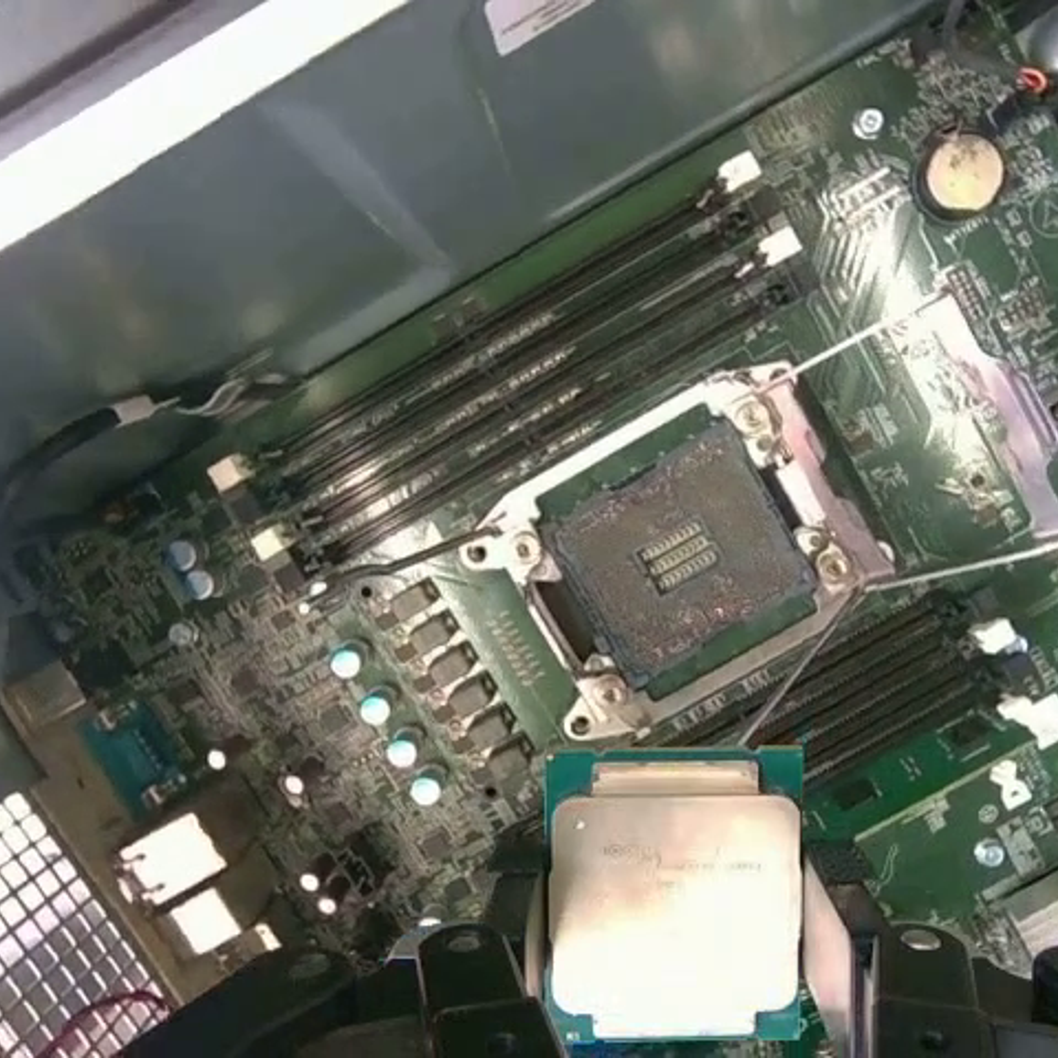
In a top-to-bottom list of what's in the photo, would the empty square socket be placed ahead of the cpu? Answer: Yes.
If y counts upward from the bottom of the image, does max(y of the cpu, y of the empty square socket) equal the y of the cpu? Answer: No.
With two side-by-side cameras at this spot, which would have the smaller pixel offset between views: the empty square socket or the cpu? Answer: The empty square socket.
